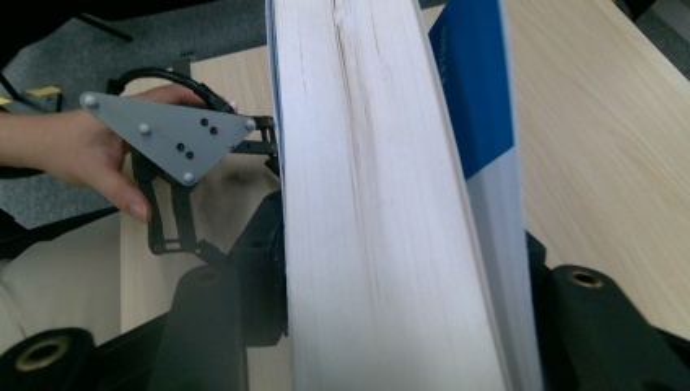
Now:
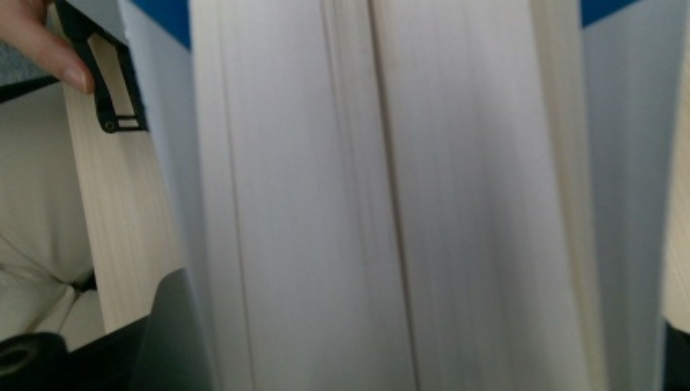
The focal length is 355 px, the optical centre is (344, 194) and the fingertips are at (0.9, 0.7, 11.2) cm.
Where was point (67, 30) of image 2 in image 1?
[136, 174]
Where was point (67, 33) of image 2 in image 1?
[136, 176]
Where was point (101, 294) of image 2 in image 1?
out of view
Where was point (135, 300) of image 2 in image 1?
out of view
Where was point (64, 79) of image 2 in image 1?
[129, 211]
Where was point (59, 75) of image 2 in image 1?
[125, 209]
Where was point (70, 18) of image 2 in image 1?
[140, 164]
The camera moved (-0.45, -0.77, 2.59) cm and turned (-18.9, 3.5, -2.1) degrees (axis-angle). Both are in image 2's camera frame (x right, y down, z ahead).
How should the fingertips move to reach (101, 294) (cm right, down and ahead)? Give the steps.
Same point in image 1: out of view, so can't triangulate
Depth ≈ 26.5 cm
Right of the camera ≈ -18.3 cm
Down from the camera ≈ 7.5 cm
From the fingertips = (right, down, depth) - fingertips = (-18.3, 7.5, 26.5) - (0.9, 0.7, 11.2) = (-19.2, 6.8, 15.3) cm
Between the fingers? no
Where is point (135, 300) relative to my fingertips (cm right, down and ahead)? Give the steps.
Same point in image 1: out of view, so can't triangulate
Depth ≈ 26.5 cm
Right of the camera = (x - centre x) * depth / focal length = (135 - 344) * 26.5 / 355 = -15.6 cm
Down from the camera = (y - centre y) * depth / focal length = (300 - 194) * 26.5 / 355 = 7.9 cm
From the fingertips = (right, down, depth) - fingertips = (-15.6, 7.9, 26.5) - (0.9, 0.7, 11.2) = (-16.5, 7.2, 15.3) cm
Between the fingers? no
